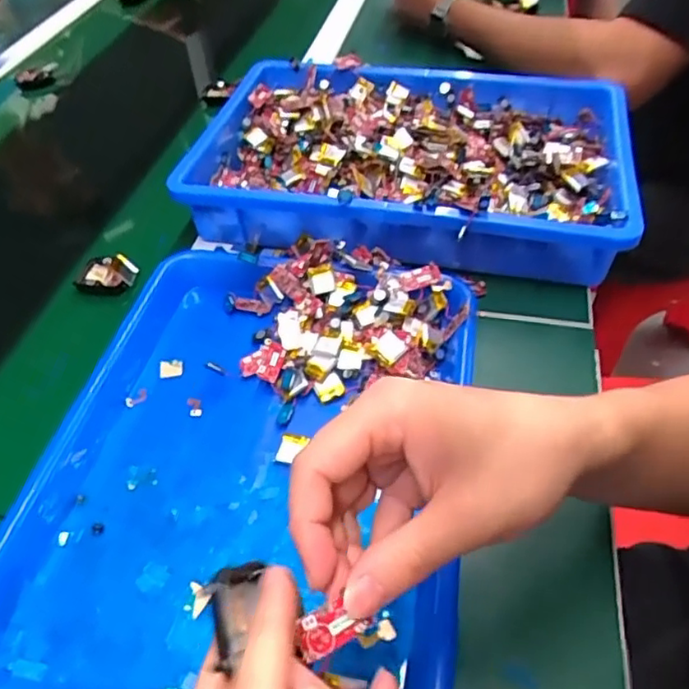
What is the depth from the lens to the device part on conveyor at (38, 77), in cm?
81.7
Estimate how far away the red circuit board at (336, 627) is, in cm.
22.4
